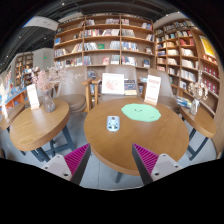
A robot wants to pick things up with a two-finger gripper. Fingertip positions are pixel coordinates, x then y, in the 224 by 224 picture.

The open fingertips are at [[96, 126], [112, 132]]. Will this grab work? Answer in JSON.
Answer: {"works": false, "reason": "slips"}

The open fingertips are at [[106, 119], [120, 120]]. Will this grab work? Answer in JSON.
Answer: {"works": true}

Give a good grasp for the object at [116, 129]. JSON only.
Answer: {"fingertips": [[104, 123], [121, 124]]}

